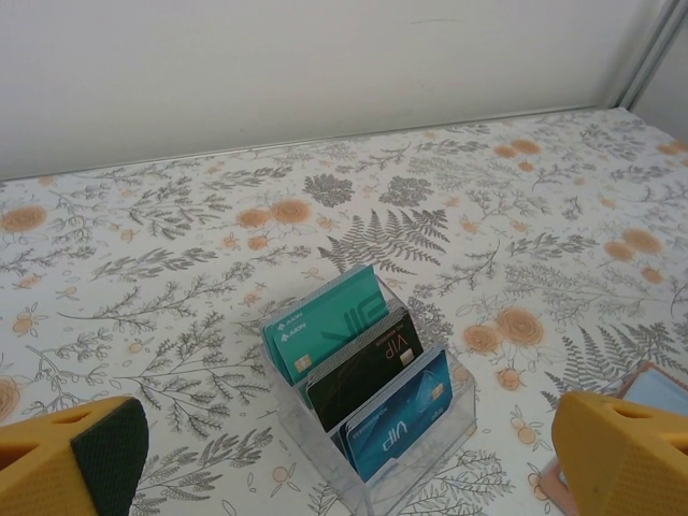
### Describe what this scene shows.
A clear plastic holder with several stacks of cards sits on a surface covered in a plant and flower print. Two yellow gripper fingers reach in from the lower corners, and a plain pale panel runs along the back. Part of another object with a pale top and a brownish edge shows at the lower right.

### From point x=27, y=302, how far is the credit cards near x=355, y=367, in m?
The distance is about 0.284 metres.

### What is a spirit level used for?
It is used to check whether a surface is perfectly horizontal or vertical.

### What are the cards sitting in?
The cards are standing in a clear plastic holder.

### distance camera point x=367, y=134
Measure in m.
Roughly 0.610 metres from the viewpoint.

### If I'm looking through this camera, how far away is the credit cards near x=355, y=367, in m?
0.264 metres, roughly.

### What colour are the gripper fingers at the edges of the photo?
Mostly yellow

